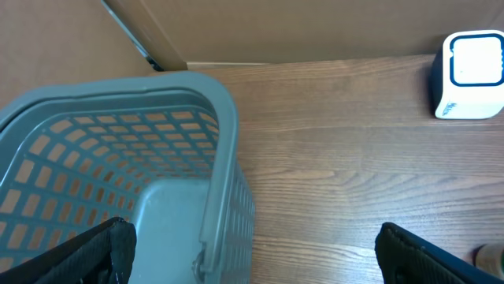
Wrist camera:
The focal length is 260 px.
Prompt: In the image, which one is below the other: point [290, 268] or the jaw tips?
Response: In the image, point [290, 268] is below the jaw tips.

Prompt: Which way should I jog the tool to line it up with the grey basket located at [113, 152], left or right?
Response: Left.

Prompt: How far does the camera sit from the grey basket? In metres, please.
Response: It's roughly 0.399 m from the lens.

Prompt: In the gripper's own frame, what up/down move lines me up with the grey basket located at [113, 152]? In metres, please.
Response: Move 0.117 m down.

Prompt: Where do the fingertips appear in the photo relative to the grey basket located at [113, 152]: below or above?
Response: The fingertips appear below the grey basket located at [113, 152] in the photo.

